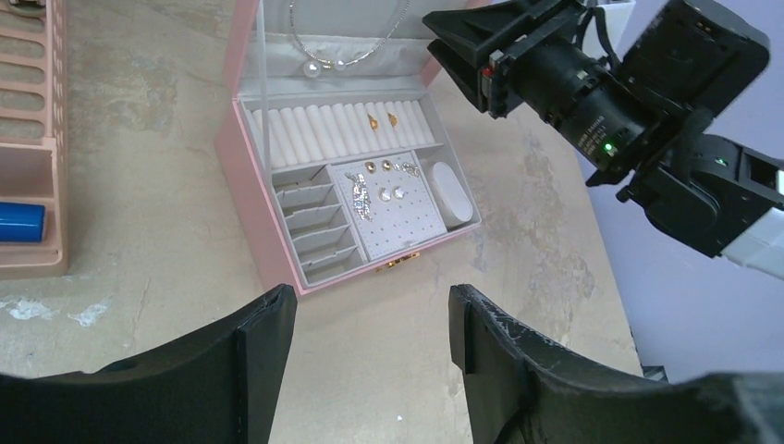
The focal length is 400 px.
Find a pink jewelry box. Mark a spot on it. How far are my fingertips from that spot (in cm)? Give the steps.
Where the fingertips would meet: at (377, 293), depth ≈ 14.8 cm
Pink jewelry box: at (314, 242), depth ≈ 33.8 cm
Forward = object depth - fingertip depth = 33.8 - 14.8 = 19.0 cm
Right of the fingertips ≈ -6.3 cm
Down from the fingertips ≈ -1.1 cm
Straight-line distance = sqrt(forward^2 + right^2 + down^2) = sqrt(19.0^2 + (-6.3)^2 + (-1.1)^2) = 20.0 cm
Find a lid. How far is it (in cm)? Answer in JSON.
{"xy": [344, 27], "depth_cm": 33.9}
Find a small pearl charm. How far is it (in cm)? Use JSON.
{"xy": [312, 68], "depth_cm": 35.7}
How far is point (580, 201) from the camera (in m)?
0.753
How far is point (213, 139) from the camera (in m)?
0.387
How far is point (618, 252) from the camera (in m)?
0.793
